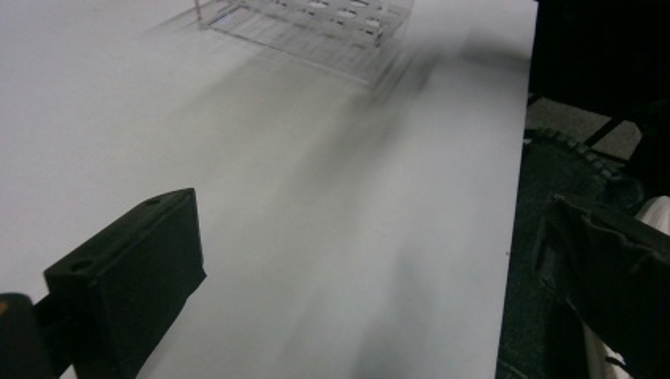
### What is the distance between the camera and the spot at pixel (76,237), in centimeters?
15.3

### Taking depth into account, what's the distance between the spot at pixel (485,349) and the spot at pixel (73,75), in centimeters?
28.9

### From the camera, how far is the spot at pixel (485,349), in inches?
5.6

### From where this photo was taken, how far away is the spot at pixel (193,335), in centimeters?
13.3

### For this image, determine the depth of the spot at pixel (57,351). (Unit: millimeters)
56

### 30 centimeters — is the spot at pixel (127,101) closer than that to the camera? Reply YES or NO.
YES.

